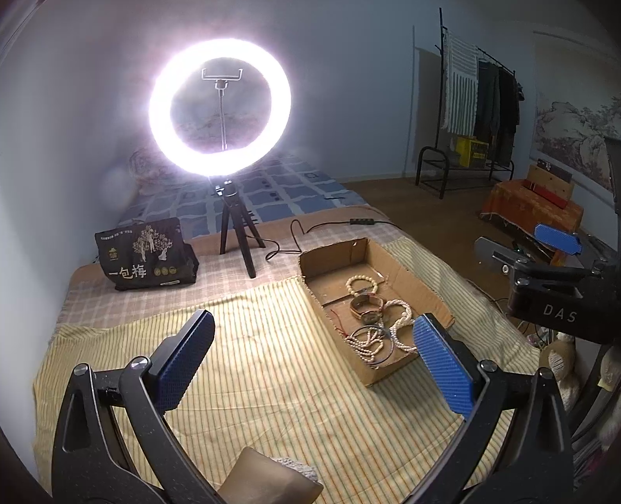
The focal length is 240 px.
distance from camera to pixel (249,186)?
Roughly 101.4 cm
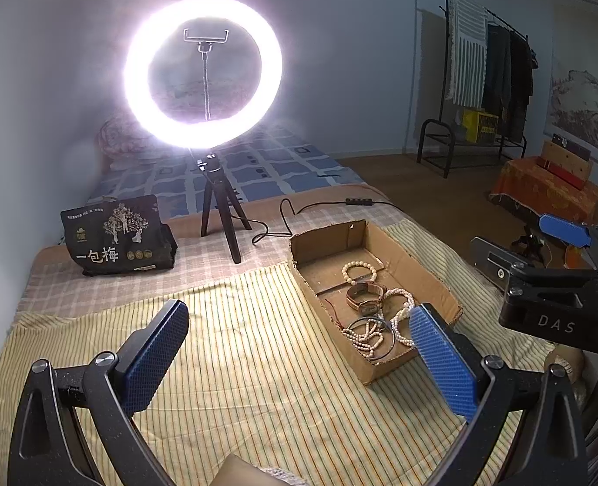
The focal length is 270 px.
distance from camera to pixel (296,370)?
Roughly 31.9 cm
